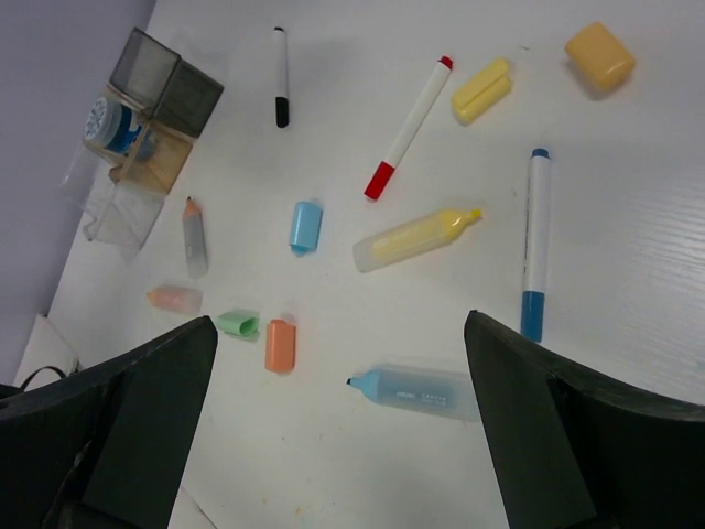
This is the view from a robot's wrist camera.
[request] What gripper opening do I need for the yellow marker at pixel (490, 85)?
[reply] The width of the yellow marker at pixel (490, 85) is 2.3 cm.
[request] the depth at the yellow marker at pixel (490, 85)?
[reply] By my estimate, the yellow marker at pixel (490, 85) is 29.8 cm from the camera.
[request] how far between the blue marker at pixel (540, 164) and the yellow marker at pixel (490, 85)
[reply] The distance separating the blue marker at pixel (540, 164) and the yellow marker at pixel (490, 85) is roughly 6.9 cm.
